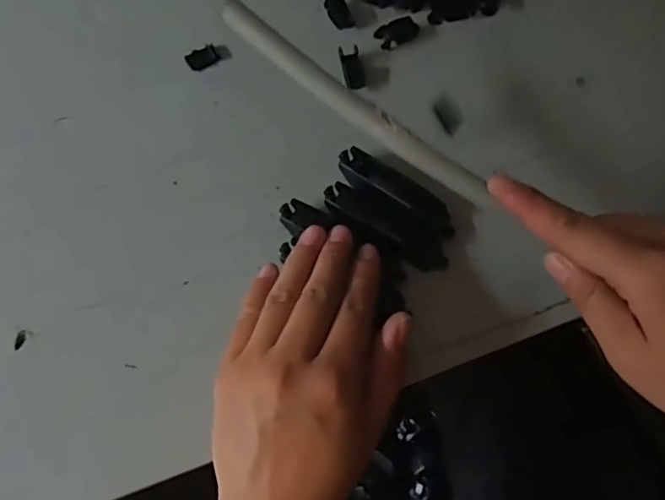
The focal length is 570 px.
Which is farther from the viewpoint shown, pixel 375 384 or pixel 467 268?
pixel 467 268

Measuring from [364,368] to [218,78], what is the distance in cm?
20.9

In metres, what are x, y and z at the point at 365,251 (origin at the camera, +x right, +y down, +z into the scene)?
(0.017, 0.001, 0.291)

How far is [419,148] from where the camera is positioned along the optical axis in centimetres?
27.1

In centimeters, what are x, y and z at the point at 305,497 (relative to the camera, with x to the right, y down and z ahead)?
(-1.2, 10.9, 25.0)

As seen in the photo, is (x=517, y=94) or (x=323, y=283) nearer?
(x=323, y=283)

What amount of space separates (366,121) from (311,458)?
6.07 inches

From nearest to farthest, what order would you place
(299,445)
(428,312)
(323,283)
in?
1. (299,445)
2. (323,283)
3. (428,312)

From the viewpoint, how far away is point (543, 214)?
0.246 meters

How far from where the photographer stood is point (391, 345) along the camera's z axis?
0.849 ft

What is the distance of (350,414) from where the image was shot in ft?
0.800

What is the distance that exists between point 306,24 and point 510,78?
0.136m

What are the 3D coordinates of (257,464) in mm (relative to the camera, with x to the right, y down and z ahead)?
(-33, 94, 250)

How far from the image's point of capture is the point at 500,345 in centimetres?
31.0

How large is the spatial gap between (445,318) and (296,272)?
0.090 meters

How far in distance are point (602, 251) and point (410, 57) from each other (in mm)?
195

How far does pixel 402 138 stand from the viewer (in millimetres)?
270

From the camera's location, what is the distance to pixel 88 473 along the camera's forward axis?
29.3 centimetres

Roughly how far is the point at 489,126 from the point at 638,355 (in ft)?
0.565

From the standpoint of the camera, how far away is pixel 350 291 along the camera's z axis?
0.269m

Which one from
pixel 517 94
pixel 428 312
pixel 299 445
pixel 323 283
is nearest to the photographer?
pixel 299 445

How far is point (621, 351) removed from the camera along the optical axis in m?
0.240

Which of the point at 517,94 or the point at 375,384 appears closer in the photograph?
the point at 375,384
